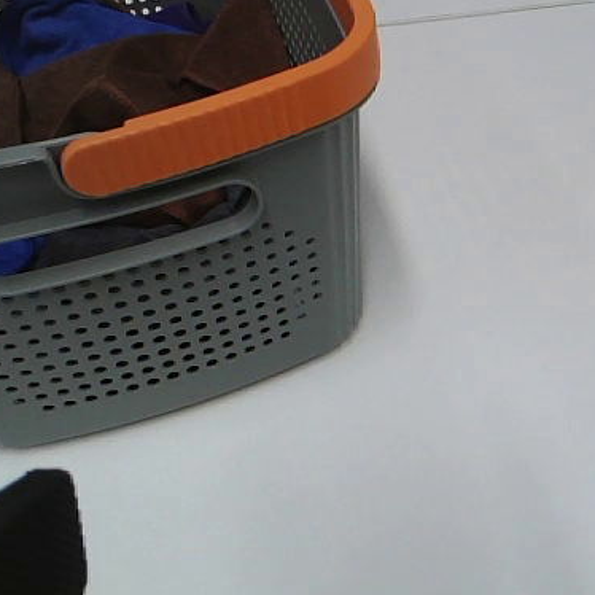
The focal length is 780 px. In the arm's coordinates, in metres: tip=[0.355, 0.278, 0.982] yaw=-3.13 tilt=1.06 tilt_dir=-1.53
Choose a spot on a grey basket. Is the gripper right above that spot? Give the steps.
Grey basket: at (132, 334)
Going straight down, the gripper lands: below the image
Gap right in the image ≈ -0.123 m
Gap up in the image ≈ 0.175 m
Image right, in the arm's axes = (cos(yaw), sin(yaw)) = (cos(-3.13), sin(-3.13)) = (-1.000, -0.012)
Image up, in the arm's axes = (-sin(yaw), cos(yaw)) = (0.012, -1.000)
Move = gap right * image right + gap up * image up = -0.123 * (-1.000, -0.012) + 0.175 * (0.012, -1.000) = (0.125, -0.174) m
Target = tip + move = (0.355, 0.278) + (0.125, -0.174) = (0.480, 0.104) m
Length of the move = sqrt(0.125^2 + (-0.174)^2) = 0.214 m
Lined up (within 0.02 m)? 0.214 >= 0.02, so no
